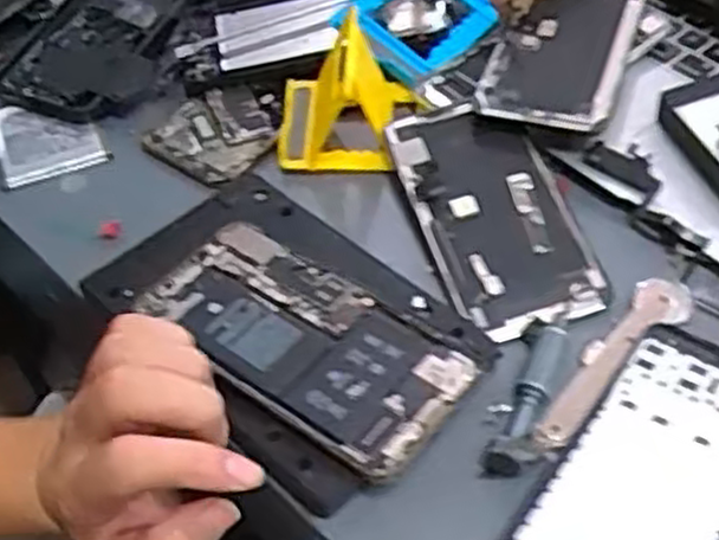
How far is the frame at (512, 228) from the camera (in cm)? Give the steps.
Opposite edges: (411, 116), (521, 337)
Actual size ≈ 12.7 cm
Size in the image = sqrt((521 - 411)^2 + (337 - 116)^2) = 247 px
Focal length ≈ 920 px
Distance from the camera = focal length * actual size / size in the image = 920 * 12.7 / 247 = 47.3 cm
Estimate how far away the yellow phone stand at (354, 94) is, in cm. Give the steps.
Opposite edges: (350, 11), (349, 174)
Actual size ≈ 9.2 cm
Size in the image = sqrt((350 - 349)^2 + (174 - 11)^2) = 163 px
Distance from the camera = focal length * actual size / size in the image = 920 * 9.2 / 163 = 51.9 cm
